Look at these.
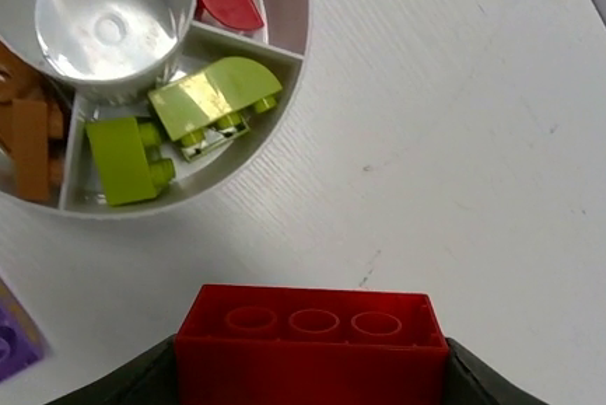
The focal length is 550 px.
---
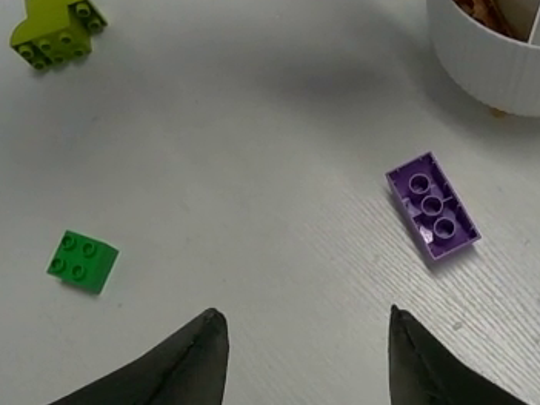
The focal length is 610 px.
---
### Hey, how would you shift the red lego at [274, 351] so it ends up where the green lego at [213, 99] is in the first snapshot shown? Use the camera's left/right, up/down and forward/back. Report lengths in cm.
3.2 to the left; 8.5 up; 7.7 forward

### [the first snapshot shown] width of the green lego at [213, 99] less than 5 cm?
Yes.

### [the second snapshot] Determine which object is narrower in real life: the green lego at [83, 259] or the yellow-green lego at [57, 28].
green lego

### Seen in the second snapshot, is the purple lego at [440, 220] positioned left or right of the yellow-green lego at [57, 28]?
right

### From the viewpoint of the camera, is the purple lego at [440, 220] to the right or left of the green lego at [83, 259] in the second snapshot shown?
right

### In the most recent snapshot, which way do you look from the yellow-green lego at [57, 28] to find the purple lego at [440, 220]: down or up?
down

